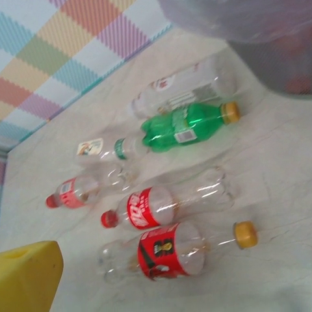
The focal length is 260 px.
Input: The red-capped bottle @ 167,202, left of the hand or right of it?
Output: My answer: left.
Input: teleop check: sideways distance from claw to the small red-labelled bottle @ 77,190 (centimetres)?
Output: Estimate: 20.7 centimetres left.
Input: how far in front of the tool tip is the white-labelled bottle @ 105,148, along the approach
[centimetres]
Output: 36.7 centimetres or so.
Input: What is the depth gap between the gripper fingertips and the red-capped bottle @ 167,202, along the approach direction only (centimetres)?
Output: The red-capped bottle @ 167,202 is 23.0 centimetres ahead.
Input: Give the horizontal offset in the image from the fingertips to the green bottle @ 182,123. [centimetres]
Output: Just about 0.4 centimetres left.
